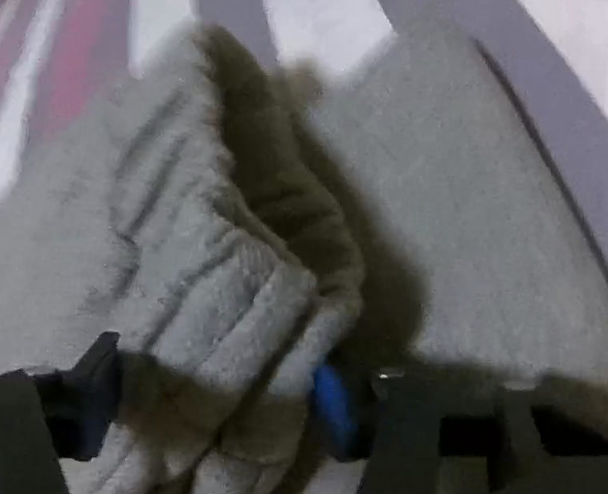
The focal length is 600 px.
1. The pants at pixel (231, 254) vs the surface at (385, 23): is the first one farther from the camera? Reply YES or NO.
NO
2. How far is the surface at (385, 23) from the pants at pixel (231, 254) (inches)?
About 6.3 in apart.
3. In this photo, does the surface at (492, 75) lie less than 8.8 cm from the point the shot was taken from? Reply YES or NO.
NO
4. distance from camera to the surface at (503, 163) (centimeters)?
The surface at (503, 163) sits about 17.8 cm away.
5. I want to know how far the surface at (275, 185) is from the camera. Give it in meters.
Its depth is about 0.176 m.
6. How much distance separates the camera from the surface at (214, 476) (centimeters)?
Close to 13.3 cm.
